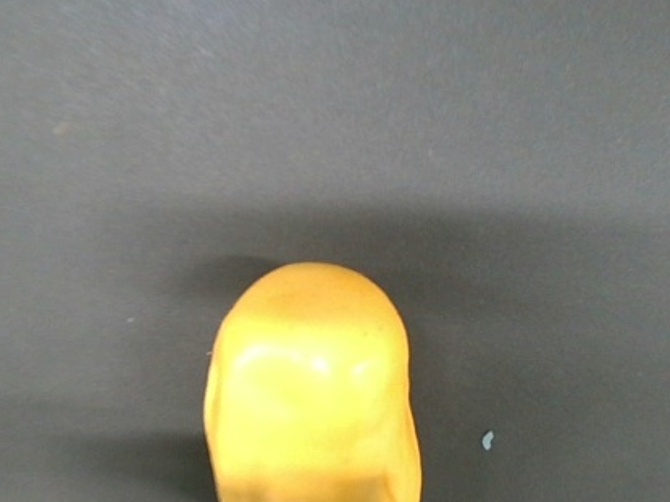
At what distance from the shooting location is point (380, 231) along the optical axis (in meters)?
0.196

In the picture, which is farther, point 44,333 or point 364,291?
point 44,333

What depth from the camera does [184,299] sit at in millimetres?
196

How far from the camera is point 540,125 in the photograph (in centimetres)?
19.3

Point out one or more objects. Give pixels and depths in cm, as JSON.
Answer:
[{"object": "potato", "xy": [315, 417], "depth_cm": 14.6}]

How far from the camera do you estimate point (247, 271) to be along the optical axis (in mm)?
195

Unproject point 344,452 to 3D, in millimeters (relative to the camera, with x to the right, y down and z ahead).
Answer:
(2, 49, 148)

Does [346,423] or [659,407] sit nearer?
[346,423]

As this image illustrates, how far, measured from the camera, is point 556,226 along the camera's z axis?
19.9 centimetres

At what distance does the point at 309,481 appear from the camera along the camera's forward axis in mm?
149

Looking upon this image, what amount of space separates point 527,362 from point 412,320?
0.134 feet

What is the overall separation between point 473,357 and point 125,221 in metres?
0.119

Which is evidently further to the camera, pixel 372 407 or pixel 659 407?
pixel 659 407

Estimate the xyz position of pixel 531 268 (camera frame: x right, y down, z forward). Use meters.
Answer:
(0.061, 0.006, 0.201)

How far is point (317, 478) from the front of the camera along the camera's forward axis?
149 millimetres

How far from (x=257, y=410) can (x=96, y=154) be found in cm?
9.4

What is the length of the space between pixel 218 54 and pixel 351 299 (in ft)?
0.275

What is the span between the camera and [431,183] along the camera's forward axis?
7.64 inches
